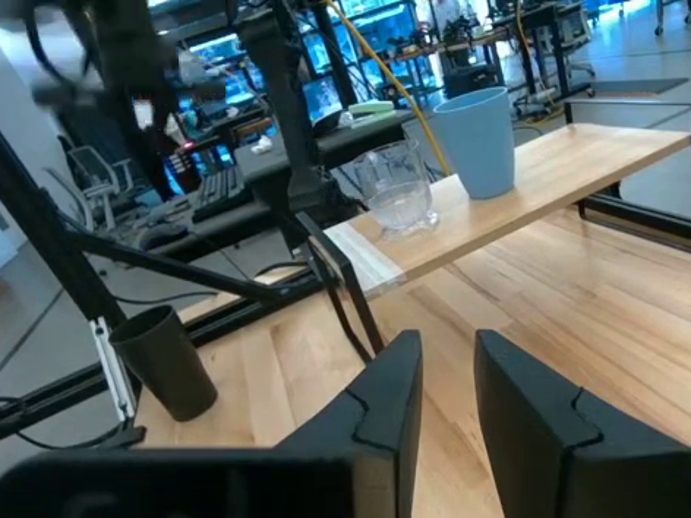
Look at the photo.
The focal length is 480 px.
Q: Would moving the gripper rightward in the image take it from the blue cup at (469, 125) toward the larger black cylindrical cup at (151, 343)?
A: no
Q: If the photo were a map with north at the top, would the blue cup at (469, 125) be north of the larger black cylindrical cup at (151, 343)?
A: yes
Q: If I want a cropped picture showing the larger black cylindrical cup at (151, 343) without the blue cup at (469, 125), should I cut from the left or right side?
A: right
